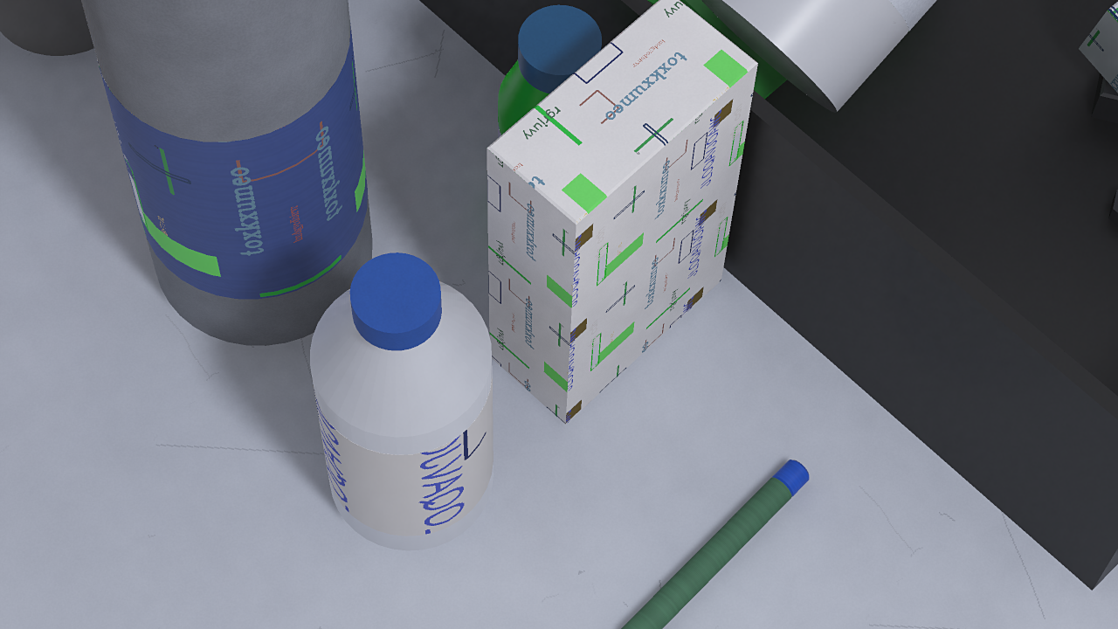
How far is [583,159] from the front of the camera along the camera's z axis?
31.84 inches

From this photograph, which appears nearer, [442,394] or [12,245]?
[442,394]

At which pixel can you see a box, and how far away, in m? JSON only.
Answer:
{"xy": [615, 204], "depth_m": 0.814}

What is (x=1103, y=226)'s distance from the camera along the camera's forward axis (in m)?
0.983

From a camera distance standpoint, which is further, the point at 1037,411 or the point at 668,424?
the point at 668,424

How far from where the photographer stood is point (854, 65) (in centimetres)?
88.2

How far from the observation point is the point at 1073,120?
1.005 meters

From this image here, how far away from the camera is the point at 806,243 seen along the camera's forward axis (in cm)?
90.3

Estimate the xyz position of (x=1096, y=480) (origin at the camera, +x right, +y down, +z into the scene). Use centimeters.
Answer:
(19.0, 5.9, 85.4)

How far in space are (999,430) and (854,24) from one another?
0.517ft

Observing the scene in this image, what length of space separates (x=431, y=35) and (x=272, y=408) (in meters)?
0.184

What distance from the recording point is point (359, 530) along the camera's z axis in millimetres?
915

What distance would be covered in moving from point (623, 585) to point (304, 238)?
0.580 feet

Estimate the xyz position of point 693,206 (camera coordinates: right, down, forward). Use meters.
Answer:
(0.049, -0.039, 0.879)

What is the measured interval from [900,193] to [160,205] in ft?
1.004

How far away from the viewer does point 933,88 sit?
1.011 metres

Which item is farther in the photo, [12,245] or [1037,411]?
[12,245]

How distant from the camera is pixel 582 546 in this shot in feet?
3.012
